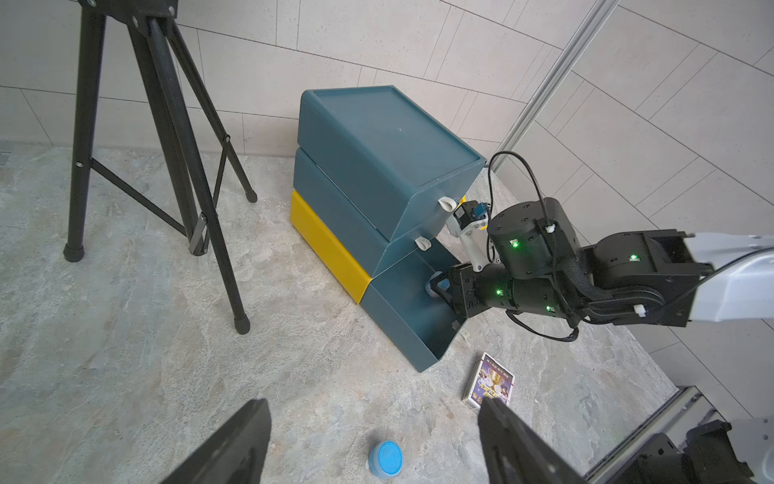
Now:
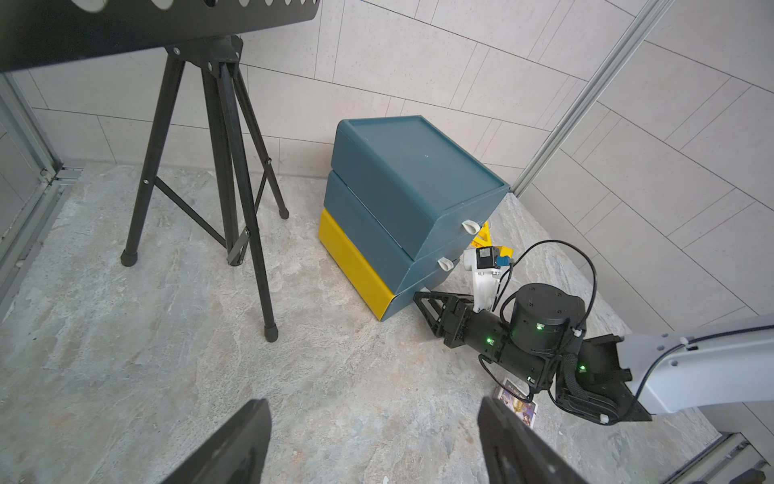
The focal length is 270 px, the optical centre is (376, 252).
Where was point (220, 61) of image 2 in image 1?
[146, 14]
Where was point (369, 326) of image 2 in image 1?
[347, 310]
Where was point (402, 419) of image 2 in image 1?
[383, 402]
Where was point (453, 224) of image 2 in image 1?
[429, 202]
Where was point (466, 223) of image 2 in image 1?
[442, 200]
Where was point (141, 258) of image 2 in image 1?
[89, 252]
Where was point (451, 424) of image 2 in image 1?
[432, 402]
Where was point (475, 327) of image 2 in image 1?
moved
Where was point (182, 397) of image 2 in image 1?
[146, 400]
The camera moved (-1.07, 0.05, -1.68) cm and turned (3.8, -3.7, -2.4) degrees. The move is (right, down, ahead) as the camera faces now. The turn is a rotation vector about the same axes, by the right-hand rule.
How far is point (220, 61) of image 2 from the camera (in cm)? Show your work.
Match in image 1: (146, 14)
Lens distortion: small, but non-square pixels can throw off triangulation
Depth ≈ 22.5 cm
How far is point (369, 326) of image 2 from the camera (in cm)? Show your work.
Match in image 1: (347, 310)
Lens distortion: small
Without the rotation = (347, 310) rotated by (-3.8, 3.7, 2.4) degrees = (361, 328)
Disparity in x = 361 - 369 = -8 px, too small to triangulate
Depth ≈ 43.7 cm
